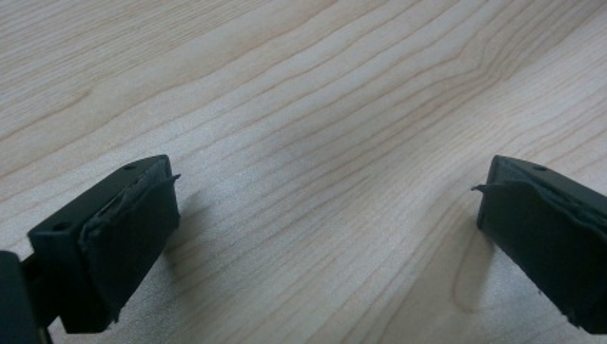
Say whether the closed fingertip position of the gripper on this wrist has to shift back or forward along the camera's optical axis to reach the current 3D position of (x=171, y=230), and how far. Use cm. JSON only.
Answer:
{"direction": "back", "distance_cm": 2.4}

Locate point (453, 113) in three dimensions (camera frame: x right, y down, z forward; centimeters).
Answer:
(6.5, -2.5, 13.5)

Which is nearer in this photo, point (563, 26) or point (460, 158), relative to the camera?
point (460, 158)

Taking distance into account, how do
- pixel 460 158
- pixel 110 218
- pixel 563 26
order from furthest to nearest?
pixel 563 26 > pixel 460 158 > pixel 110 218

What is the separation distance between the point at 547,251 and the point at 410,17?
0.13 m

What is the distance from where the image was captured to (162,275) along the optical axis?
10.9 centimetres

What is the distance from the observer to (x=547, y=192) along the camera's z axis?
0.230ft

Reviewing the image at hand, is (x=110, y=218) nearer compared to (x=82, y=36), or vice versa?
(x=110, y=218)

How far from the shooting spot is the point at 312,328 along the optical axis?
10.3cm

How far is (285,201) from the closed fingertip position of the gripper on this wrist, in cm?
2.1

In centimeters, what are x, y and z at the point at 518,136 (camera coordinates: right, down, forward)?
(9.2, -1.5, 13.1)

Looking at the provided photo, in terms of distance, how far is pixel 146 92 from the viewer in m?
0.14

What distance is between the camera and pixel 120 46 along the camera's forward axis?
147 mm

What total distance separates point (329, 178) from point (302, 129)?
0.96 inches

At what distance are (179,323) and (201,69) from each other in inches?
4.14

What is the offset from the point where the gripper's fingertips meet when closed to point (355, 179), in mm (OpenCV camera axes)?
(11, 1, 12)

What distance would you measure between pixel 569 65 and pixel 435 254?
117 mm

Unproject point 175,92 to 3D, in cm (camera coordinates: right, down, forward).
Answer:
(-5.7, -3.5, 13.7)

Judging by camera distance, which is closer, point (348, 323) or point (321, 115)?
point (348, 323)

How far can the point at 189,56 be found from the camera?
14.5cm

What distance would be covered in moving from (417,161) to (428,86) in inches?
1.51

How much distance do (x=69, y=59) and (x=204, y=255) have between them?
0.12 meters

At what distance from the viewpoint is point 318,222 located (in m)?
0.12

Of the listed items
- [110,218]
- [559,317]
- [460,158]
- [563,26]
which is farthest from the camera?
[563,26]

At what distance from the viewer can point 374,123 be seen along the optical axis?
5.23 inches

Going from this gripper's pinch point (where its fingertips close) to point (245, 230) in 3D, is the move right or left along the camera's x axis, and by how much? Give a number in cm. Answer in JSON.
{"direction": "left", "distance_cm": 3.1}

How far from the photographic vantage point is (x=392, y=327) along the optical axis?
0.339 ft
